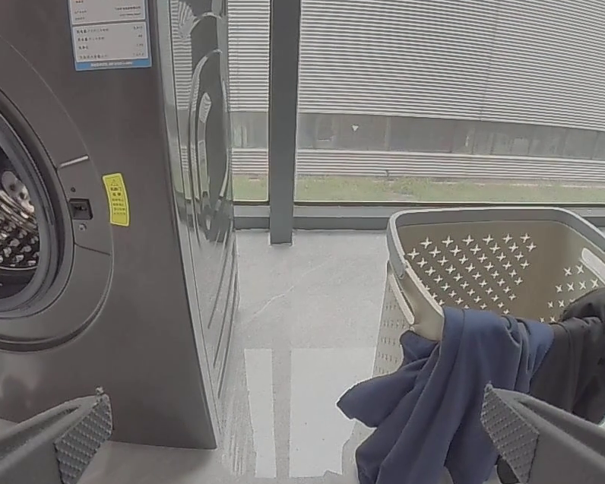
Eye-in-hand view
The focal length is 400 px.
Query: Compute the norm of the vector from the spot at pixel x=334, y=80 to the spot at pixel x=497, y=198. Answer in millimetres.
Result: 722 mm
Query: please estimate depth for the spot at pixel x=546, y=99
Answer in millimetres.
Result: 1125 mm
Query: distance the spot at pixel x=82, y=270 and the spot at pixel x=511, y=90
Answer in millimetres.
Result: 1249 mm
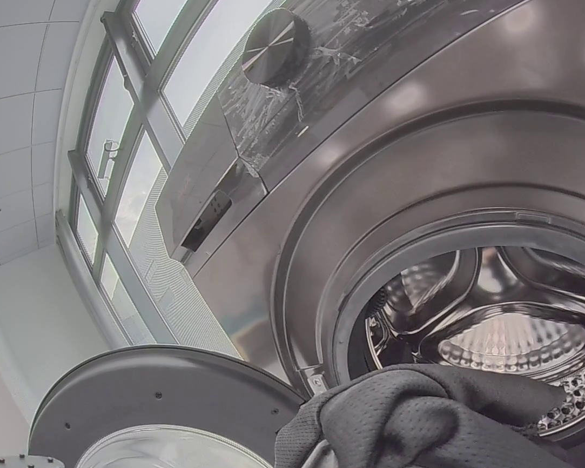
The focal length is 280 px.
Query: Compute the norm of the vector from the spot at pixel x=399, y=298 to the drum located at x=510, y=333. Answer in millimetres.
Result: 234 mm
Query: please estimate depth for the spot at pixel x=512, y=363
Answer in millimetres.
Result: 383 mm
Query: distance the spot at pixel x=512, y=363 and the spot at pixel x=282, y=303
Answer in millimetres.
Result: 458 mm
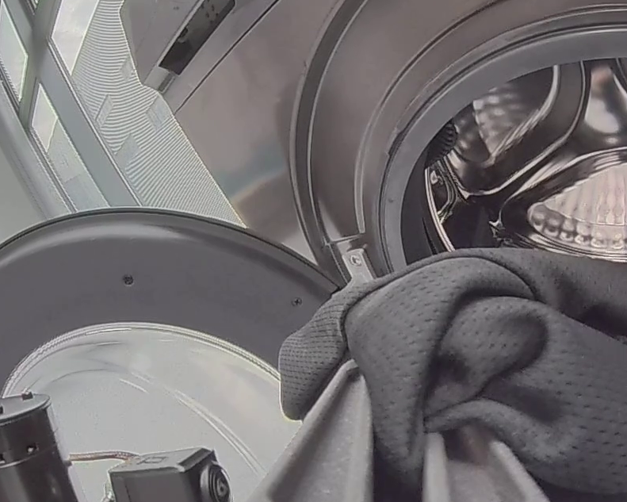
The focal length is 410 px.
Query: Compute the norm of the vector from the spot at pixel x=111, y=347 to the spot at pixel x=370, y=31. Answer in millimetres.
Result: 298 mm
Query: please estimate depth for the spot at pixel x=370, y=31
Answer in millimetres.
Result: 211 mm
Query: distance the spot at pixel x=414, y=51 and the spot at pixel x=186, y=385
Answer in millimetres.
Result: 274 mm
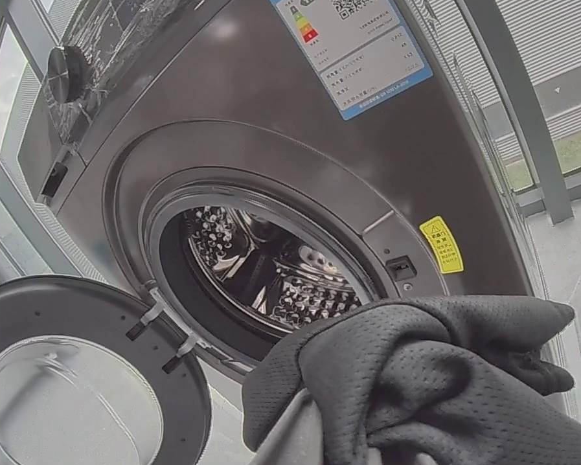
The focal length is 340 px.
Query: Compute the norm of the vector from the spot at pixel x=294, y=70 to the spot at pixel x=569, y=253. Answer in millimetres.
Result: 852 mm
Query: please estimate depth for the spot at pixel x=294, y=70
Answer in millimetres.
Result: 217 mm
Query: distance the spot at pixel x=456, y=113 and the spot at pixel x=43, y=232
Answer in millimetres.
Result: 3114 mm
